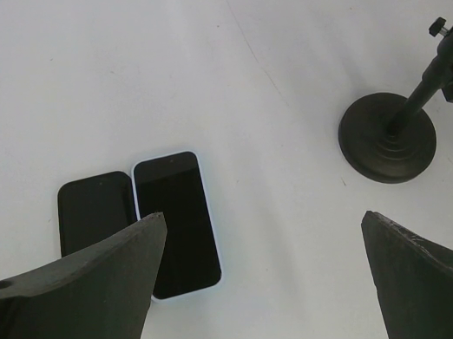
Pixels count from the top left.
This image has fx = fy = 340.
* **claw tip to the white-edged phone at (177, 224) distance:** 22.2 cm.
* **fingertip distance (the black phone at (93, 211)):** 26.9 cm.
